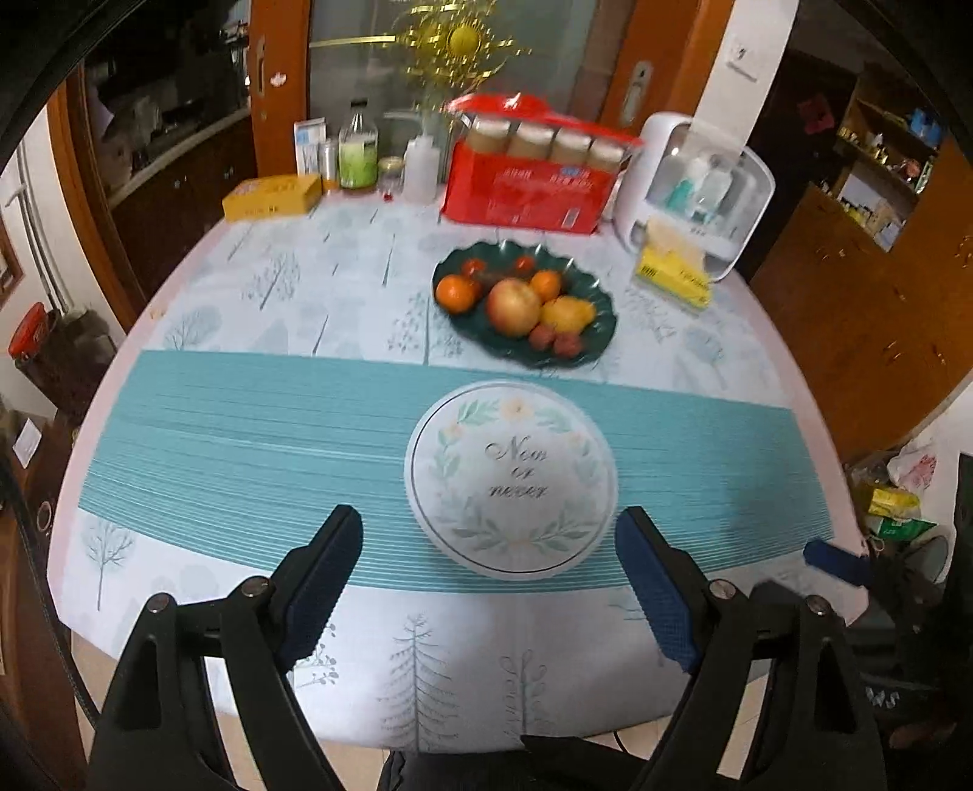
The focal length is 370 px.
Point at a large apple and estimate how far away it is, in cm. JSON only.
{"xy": [511, 303], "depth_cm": 38.7}
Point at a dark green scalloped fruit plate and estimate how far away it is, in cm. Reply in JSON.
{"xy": [474, 325], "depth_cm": 42.5}
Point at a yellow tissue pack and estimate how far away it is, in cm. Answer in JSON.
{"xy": [272, 196], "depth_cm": 50.3}
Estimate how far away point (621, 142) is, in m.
0.468
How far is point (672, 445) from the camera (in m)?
0.389
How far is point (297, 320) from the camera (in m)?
0.402
